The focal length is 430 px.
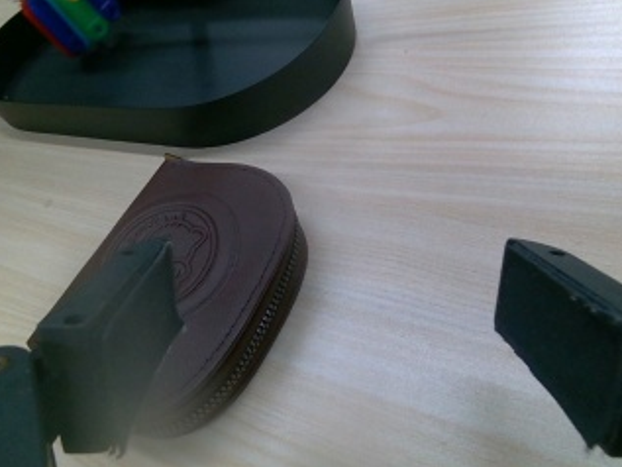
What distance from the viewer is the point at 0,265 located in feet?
0.738

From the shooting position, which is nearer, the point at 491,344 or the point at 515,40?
the point at 491,344

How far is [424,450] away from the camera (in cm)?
13.1

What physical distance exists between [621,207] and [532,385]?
0.075 metres

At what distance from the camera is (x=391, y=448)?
133 mm

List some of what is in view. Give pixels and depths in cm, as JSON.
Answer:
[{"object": "brown pouch", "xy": [207, 283], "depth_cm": 15.2}]

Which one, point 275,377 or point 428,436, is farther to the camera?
point 275,377

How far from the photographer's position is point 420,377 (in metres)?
0.143

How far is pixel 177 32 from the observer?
309mm

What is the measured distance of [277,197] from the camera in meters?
0.168

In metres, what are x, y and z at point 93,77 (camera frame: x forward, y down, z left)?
(0.309, -0.116, 0.162)

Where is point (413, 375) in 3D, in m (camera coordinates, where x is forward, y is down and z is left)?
(0.144, 0.048, -0.034)

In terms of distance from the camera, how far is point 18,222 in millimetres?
241

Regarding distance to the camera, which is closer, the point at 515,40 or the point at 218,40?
the point at 515,40

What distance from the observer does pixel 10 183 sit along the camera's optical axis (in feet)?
0.870

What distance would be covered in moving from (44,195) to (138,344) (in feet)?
0.717

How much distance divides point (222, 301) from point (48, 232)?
145mm

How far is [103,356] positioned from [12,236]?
220 mm
